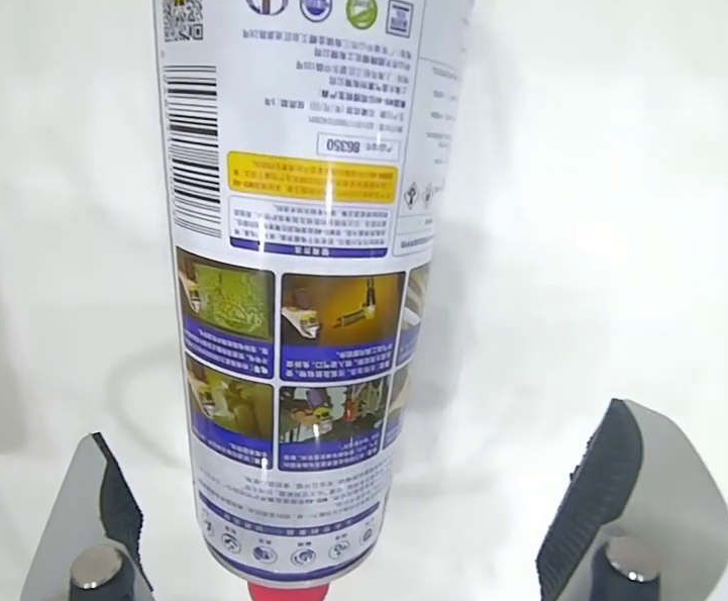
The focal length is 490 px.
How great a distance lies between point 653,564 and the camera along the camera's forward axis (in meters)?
0.066

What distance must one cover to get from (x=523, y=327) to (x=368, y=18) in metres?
0.111

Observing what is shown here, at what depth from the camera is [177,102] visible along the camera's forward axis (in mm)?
102

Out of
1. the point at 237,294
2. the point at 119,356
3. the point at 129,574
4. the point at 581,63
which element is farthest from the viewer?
the point at 119,356

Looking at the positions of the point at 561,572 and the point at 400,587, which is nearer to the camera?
the point at 561,572

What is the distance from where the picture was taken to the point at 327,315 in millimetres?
109

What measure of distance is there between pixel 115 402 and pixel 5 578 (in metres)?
0.158

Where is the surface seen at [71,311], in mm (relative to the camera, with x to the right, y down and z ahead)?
(-110, 5, 187)

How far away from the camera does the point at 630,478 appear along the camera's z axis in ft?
0.264

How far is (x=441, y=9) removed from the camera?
9.8 centimetres

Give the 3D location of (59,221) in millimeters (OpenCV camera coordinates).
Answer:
(-105, -26, 174)

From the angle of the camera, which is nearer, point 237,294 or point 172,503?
point 237,294

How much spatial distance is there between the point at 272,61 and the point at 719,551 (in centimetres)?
11.2

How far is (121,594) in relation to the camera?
0.070m

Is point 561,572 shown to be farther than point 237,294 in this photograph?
No

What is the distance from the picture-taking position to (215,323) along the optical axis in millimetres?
113

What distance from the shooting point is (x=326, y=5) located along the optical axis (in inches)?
3.48

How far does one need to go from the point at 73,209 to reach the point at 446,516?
184 millimetres

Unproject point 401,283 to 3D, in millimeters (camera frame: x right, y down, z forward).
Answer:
(9, -3, 115)

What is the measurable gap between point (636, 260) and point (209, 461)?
0.474ft

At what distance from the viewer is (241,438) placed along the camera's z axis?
0.122m

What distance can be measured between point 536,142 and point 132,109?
12.2cm

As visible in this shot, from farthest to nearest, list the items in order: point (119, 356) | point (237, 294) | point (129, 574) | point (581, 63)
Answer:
1. point (119, 356)
2. point (581, 63)
3. point (237, 294)
4. point (129, 574)
